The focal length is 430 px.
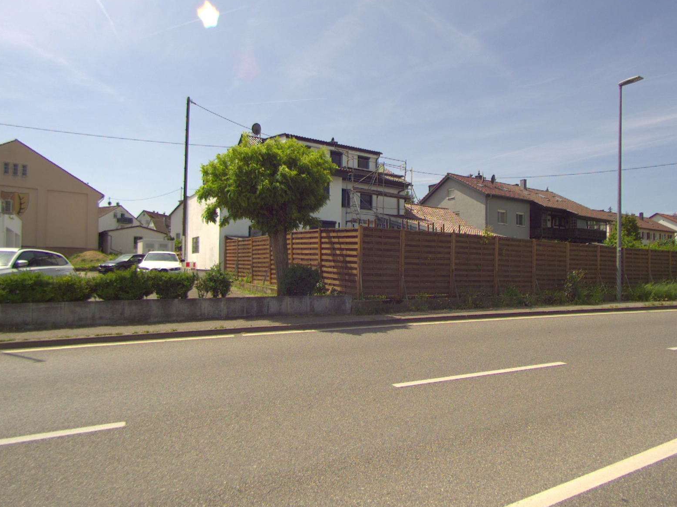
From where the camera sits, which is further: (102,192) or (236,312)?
(102,192)

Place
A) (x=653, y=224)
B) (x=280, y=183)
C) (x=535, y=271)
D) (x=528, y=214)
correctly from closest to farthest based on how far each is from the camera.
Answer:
(x=280, y=183) → (x=535, y=271) → (x=528, y=214) → (x=653, y=224)

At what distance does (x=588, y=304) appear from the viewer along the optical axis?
43.8 feet

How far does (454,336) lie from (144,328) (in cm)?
569

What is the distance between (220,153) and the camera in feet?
34.1

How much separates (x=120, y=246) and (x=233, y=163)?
2053 inches

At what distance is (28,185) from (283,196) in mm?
47484

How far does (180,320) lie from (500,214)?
38167 millimetres

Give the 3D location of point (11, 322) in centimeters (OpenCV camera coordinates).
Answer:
(-597, 122, 772)

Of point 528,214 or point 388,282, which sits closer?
point 388,282

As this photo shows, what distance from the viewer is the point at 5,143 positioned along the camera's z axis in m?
43.9

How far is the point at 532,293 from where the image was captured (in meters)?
14.2

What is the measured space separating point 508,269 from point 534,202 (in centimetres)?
3231

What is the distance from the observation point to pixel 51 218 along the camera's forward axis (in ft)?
152

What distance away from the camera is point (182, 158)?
86.9 feet

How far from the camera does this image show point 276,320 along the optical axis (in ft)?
28.9

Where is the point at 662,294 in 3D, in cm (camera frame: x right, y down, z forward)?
(1294, 158, 1723)

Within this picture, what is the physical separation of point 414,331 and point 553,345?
8.07 ft

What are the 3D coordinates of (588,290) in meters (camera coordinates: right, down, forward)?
(9.13, 1.30, 15.74)

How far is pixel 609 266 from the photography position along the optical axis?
17.1 m

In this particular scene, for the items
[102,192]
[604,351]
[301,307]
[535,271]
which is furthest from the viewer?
[102,192]

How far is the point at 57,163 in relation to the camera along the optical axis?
4650 centimetres

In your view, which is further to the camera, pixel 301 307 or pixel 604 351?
pixel 301 307
